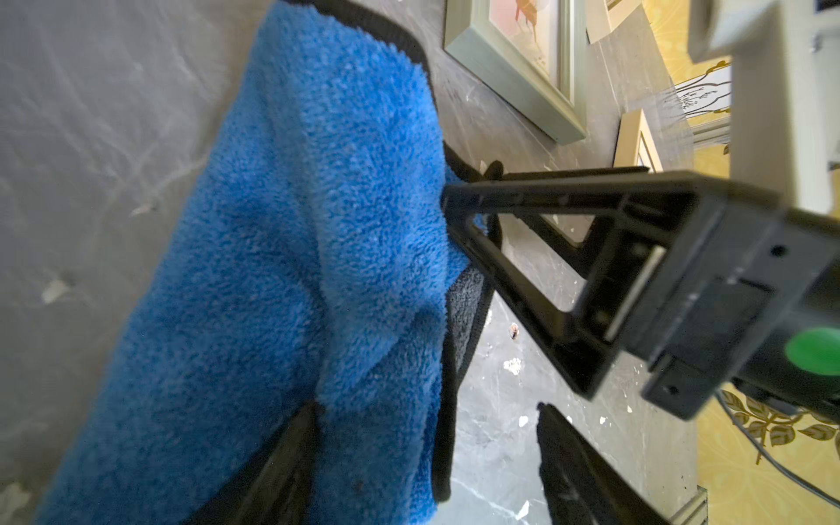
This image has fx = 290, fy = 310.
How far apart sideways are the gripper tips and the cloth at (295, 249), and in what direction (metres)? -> 0.042 m to the left, approximately.
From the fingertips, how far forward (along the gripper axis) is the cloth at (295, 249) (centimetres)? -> 2.5 cm ahead.
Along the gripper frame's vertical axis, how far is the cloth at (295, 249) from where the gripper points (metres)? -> Move 0.046 m up.
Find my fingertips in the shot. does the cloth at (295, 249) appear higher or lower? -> In the shot, the cloth at (295, 249) appears higher than the fingertips.
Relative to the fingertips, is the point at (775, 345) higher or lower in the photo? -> In the photo, the point at (775, 345) appears higher than the fingertips.
